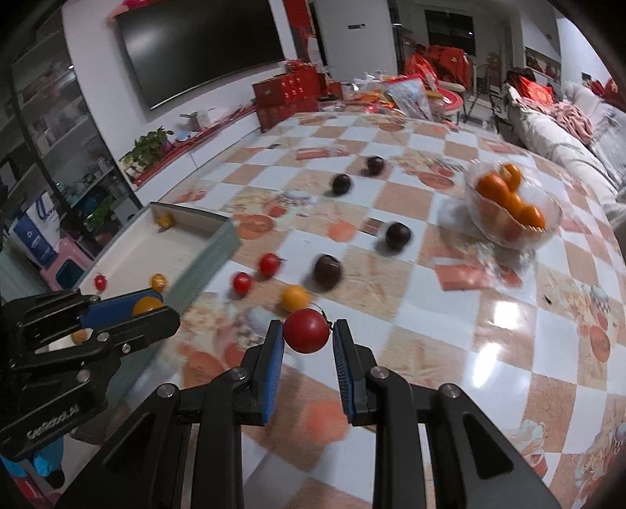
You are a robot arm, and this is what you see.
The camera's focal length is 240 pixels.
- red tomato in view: True
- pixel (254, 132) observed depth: 211 cm
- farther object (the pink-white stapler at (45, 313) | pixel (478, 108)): Pink-white stapler not visible
